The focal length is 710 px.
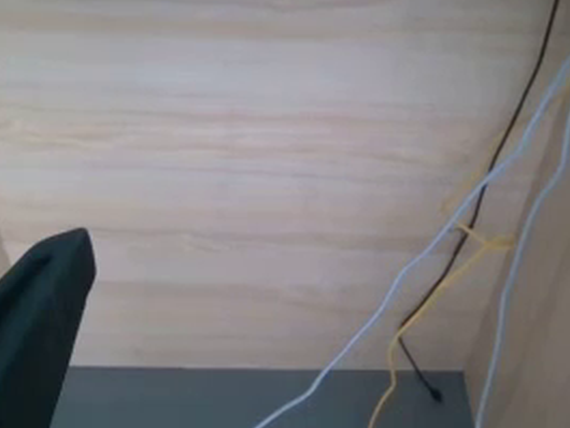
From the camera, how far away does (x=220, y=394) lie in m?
1.178

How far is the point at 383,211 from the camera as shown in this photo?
1000mm

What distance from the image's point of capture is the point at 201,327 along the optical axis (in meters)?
1.153

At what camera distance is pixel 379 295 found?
1.108m

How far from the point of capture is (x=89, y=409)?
3.778 ft

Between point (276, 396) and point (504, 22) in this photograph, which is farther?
point (276, 396)

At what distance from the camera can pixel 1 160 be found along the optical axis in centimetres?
94.6

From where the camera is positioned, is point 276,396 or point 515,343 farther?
point 276,396

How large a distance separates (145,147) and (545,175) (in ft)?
1.659

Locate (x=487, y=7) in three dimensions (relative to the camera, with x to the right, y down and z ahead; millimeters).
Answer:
(222, -221, 816)

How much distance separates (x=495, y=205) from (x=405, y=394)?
0.376 m

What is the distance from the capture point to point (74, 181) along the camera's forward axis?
3.172 feet

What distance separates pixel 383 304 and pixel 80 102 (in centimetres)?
52.7

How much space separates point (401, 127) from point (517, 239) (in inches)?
9.83

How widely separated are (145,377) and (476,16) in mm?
755

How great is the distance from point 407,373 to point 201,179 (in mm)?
510

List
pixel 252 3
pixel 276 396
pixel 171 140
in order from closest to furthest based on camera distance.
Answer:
1. pixel 252 3
2. pixel 171 140
3. pixel 276 396

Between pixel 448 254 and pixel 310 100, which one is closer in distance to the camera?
pixel 310 100

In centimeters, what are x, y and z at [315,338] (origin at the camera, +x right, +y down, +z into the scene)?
(5.1, 20.6, 117.1)

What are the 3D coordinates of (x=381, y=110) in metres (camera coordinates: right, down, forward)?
(0.119, -0.121, 0.899)

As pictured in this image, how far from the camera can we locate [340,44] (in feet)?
2.773

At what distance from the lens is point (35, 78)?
2.863 ft

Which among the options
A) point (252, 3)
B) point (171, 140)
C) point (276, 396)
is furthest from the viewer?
point (276, 396)
